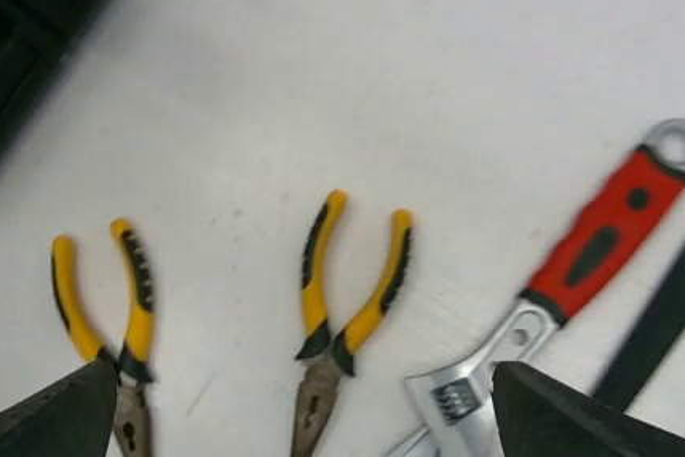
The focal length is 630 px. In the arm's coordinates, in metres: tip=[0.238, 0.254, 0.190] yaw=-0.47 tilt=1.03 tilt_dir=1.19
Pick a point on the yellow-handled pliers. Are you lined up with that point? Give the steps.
Yellow-handled pliers: at (352, 315)
Spot straight below the gripper: (355, 392)
Error right in the picture ≈ -0.001 m
Error up in the picture ≈ 0.041 m
Picture right, in the arm's axes = (cos(yaw), sin(yaw)) = (cos(-0.47), sin(-0.47)) = (0.892, -0.453)
Picture up, in the arm's axes = (-sin(yaw), cos(yaw)) = (0.453, 0.892)
Move = error right × picture right + error up × picture up = -0.001 × (0.892, -0.453) + 0.041 × (0.453, 0.892) = (0.018, 0.037) m
Goal = tip + move = (0.238, 0.254) + (0.018, 0.037) = (0.256, 0.291) m
Distance to move = √(0.018² + 0.037²) = 0.041 m
Lined up (within 0.02 m)? 0.041 ≥ 0.02, so no
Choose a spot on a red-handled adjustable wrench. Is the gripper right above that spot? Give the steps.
Red-handled adjustable wrench: at (542, 323)
Spot straight below the gripper: (355, 392)
Error right in the picture ≈ 0.100 m
Error up in the picture ≈ 0.034 m
Picture right, in the arm's axes = (cos(yaw), sin(yaw)) = (cos(-0.47), sin(-0.47)) = (0.892, -0.453)
Picture up, in the arm's axes = (-sin(yaw), cos(yaw)) = (0.453, 0.892)
Move = error right × picture right + error up × picture up = 0.100 × (0.892, -0.453) + 0.034 × (0.453, 0.892) = (0.105, -0.015) m
Goal = tip + move = (0.238, 0.254) + (0.105, -0.015) = (0.343, 0.239) m
Distance to move = √(0.105² + (-0.015)²) = 0.106 m
Lined up (within 0.02 m)? 0.106 ≥ 0.02, so no
